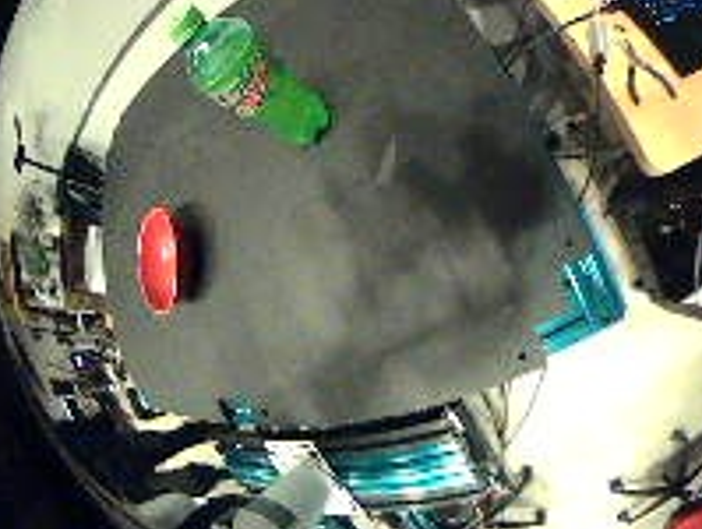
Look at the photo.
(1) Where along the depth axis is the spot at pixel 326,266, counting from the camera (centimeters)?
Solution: 33.7
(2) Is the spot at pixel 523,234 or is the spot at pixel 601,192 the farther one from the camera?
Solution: spot at pixel 601,192
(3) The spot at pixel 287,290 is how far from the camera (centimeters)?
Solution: 36.3
